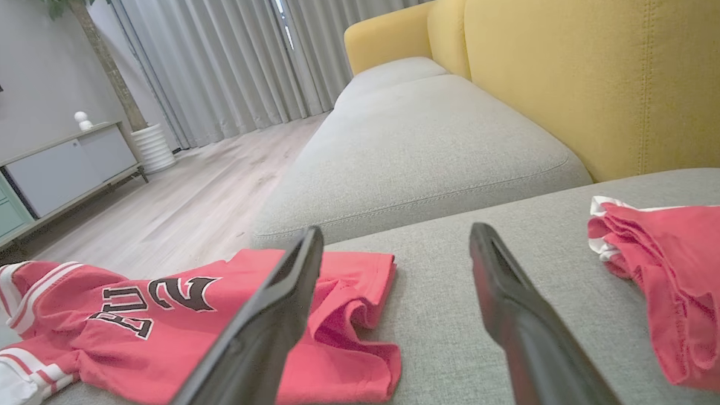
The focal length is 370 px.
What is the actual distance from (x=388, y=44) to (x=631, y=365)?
8.666ft

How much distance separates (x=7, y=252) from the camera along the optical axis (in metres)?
2.18

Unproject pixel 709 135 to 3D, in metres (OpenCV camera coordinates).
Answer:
(0.436, -0.084, 0.414)

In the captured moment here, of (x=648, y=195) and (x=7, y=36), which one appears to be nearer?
(x=648, y=195)

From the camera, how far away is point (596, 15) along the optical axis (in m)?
0.46

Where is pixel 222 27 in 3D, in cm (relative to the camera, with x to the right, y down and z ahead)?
(-123.4, -157.0, 340.3)

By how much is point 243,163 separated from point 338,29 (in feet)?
5.23

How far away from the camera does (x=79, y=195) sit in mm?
2303

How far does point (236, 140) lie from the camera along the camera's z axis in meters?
3.53

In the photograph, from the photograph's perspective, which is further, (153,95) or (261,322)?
(153,95)

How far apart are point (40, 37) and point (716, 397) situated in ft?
12.14

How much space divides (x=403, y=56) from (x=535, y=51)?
78.50 inches

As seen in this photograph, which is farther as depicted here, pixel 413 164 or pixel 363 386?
pixel 413 164

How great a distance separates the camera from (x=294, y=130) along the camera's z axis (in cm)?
315.3

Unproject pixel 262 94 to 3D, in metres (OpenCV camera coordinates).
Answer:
(-0.924, -1.032, 3.614)

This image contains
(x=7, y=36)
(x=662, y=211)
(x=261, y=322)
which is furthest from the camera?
(x=7, y=36)

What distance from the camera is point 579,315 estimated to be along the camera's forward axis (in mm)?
213

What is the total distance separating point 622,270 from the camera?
229 millimetres

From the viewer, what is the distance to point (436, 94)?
3.457ft

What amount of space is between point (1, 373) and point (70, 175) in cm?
243.1

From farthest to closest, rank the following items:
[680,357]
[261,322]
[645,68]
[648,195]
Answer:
[645,68] → [648,195] → [680,357] → [261,322]

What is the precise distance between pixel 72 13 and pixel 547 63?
3.46m

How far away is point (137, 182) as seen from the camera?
3044 millimetres
